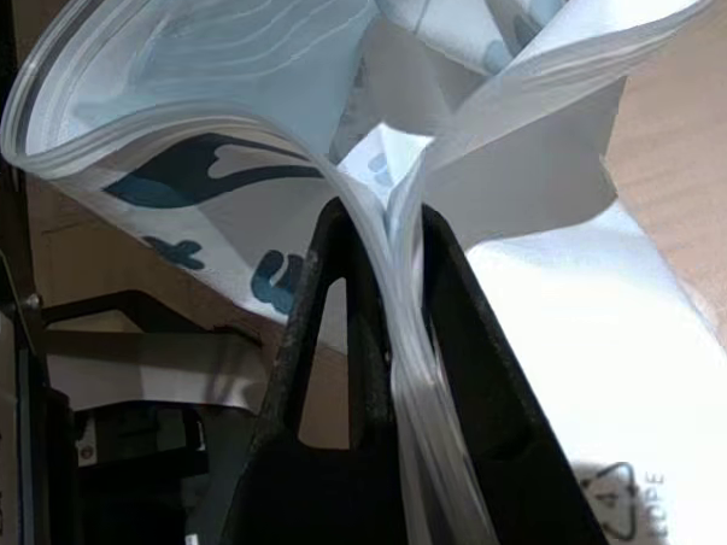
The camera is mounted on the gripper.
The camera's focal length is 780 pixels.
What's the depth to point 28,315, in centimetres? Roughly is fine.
41 centimetres
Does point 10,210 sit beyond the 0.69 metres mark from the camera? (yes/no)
no
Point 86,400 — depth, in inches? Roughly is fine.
31 inches
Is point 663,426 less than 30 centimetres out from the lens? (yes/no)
yes
